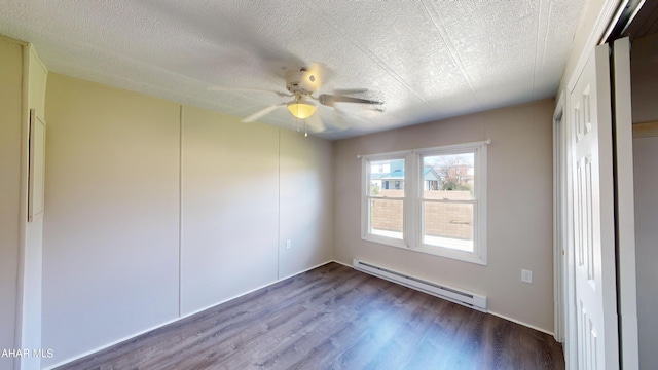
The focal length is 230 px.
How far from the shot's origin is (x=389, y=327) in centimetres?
227

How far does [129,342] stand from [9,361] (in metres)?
0.80

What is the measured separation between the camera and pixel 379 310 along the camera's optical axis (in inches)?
101

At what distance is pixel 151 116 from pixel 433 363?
337 cm

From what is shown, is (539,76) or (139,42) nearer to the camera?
(139,42)

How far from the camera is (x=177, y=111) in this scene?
2395mm

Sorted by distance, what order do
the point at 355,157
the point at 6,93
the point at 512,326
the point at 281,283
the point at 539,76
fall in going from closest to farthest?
the point at 6,93, the point at 539,76, the point at 512,326, the point at 281,283, the point at 355,157

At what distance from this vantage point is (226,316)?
8.05 ft

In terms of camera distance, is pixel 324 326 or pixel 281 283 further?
pixel 281 283

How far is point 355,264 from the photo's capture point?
3795 mm

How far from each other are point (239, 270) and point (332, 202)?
1.95 meters

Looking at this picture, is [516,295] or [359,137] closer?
[516,295]

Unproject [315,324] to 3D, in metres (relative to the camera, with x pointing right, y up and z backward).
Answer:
(-0.14, -1.43, -2.32)

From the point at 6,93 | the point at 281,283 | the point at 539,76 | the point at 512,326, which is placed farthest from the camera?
the point at 281,283

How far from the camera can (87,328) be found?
1.89 m

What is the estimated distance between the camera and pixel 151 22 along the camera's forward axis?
122 centimetres

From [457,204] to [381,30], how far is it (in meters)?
2.31

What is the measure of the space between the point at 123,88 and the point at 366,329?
10.6ft

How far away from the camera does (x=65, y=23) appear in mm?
1229

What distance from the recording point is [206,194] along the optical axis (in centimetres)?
260

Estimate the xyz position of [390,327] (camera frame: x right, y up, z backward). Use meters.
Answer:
(0.61, -1.43, -2.27)

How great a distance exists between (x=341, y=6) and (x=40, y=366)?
10.6 feet

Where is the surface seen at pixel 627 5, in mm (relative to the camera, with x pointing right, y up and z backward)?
(1029, 618, -778)
